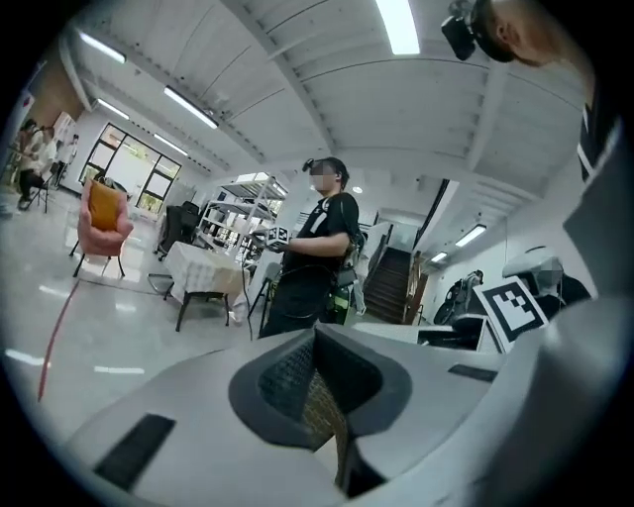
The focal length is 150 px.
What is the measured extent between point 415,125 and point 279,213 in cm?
207.6

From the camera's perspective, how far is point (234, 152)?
290.3 centimetres

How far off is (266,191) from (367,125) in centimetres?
167.6

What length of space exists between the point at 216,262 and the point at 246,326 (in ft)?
2.56

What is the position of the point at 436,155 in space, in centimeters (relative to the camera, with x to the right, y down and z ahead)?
(147.8, -117.4, 135.5)

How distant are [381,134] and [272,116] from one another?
157.1cm

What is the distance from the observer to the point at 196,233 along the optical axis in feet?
7.64

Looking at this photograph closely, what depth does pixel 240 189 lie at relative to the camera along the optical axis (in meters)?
2.54

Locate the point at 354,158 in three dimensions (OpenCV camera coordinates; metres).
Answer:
(0.536, -1.299, 1.872)

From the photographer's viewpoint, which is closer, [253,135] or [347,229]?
[347,229]

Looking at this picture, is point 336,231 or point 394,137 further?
point 394,137

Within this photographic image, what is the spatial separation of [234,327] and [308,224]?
131.2 centimetres

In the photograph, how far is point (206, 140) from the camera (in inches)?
102.12

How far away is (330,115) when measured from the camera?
1.49 metres

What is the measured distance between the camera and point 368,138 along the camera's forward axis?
5.377ft

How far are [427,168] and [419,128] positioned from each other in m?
0.49

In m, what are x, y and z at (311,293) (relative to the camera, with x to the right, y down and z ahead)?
(-0.018, 0.174, 0.602)

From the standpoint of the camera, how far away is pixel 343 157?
6.414ft

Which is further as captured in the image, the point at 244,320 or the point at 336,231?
the point at 244,320

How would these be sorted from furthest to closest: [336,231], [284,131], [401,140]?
[284,131], [401,140], [336,231]

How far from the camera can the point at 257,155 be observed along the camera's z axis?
107.30 inches

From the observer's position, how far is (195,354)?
74.3 cm

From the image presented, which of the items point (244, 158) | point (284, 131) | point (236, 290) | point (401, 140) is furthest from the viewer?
point (244, 158)
